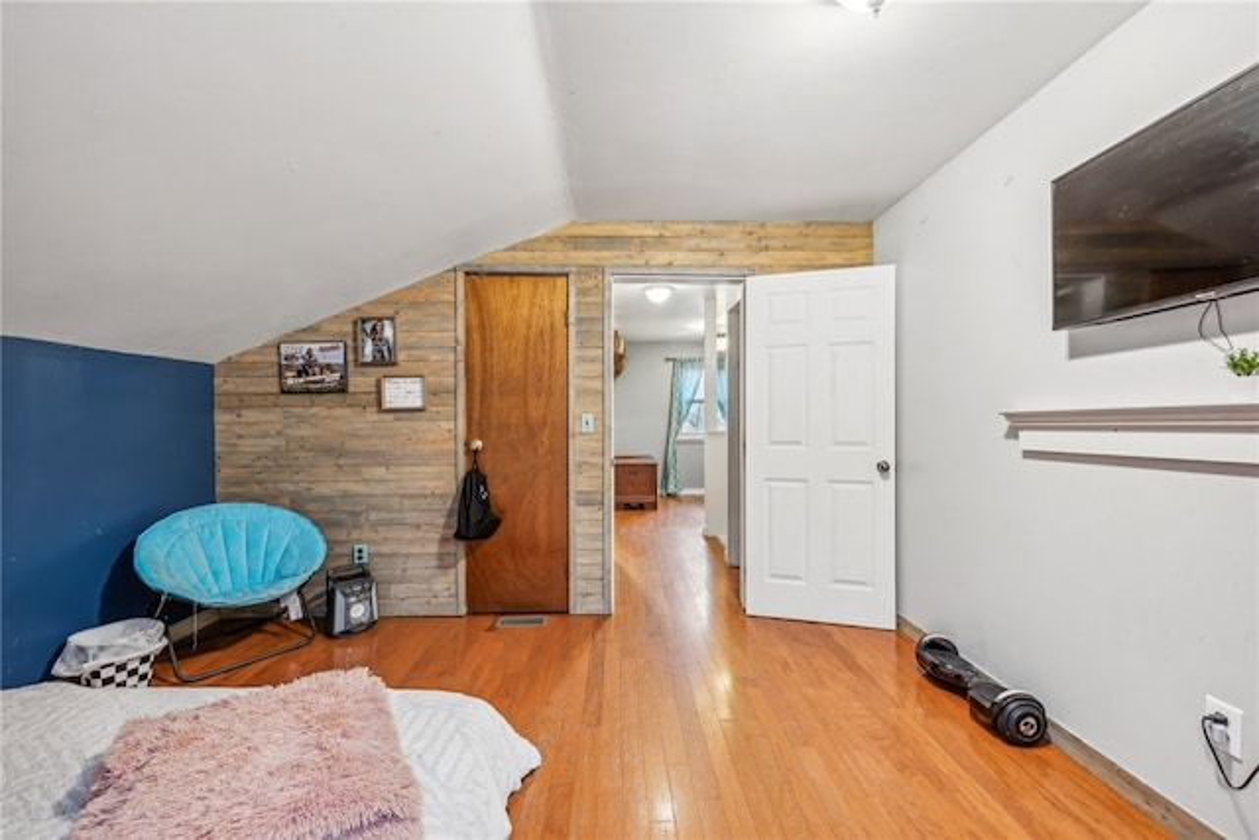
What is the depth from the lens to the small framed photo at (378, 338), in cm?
306.8
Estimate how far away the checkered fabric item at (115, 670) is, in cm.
213.3
